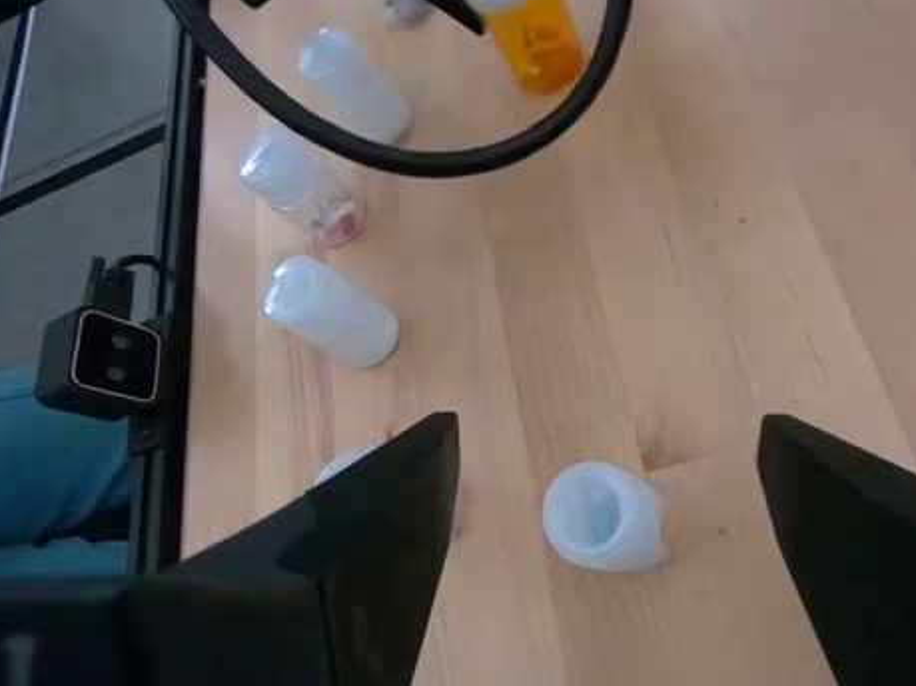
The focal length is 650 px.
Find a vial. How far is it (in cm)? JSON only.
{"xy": [286, 178], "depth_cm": 30.9}
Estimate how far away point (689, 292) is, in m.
0.278
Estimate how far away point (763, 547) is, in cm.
23.4
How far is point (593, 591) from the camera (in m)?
0.248
